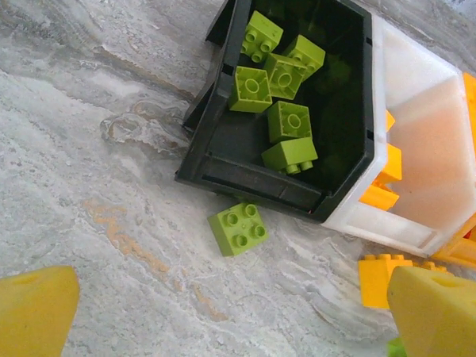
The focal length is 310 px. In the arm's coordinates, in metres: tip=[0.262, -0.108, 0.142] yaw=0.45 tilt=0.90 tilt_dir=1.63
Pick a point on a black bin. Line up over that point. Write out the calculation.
Black bin: pixel (226, 170)
Where the gripper would land: (145, 284)
Gap right in the picture ≈ 0.038 m
Gap up in the picture ≈ 0.072 m
Picture right, in the arm's axes = (cos(yaw), sin(yaw)) = (cos(0.45), sin(0.45)) = (0.900, 0.435)
Picture up, in the arm's axes = (-sin(yaw), cos(yaw)) = (-0.435, 0.900)
Move = gap right × picture right + gap up × picture up = 0.038 × (0.900, 0.435) + 0.072 × (-0.435, 0.900) = (0.003, 0.081) m
New position = tip + move = (0.262, -0.108) + (0.003, 0.081) = (0.265, -0.027) m
Distance to move = √(0.003² + 0.081²) = 0.081 m
Lined up already (within 0.02 m)? 0.081 ≥ 0.02, so no
